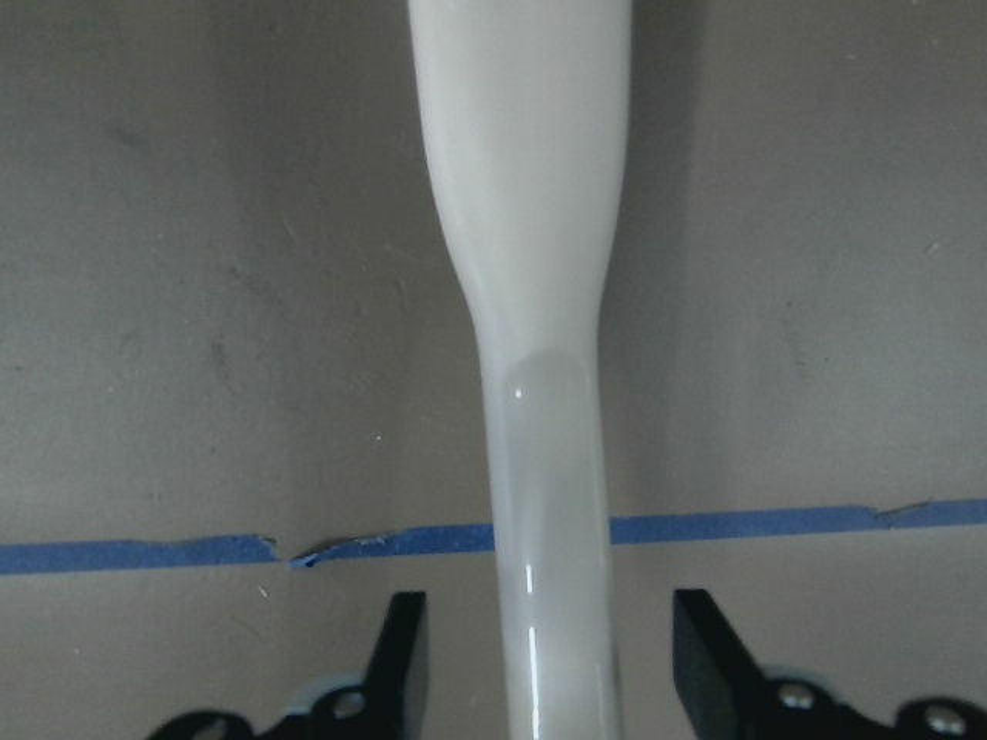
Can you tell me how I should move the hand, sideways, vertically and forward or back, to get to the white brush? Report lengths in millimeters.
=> left by 8 mm, then up by 112 mm, then back by 28 mm
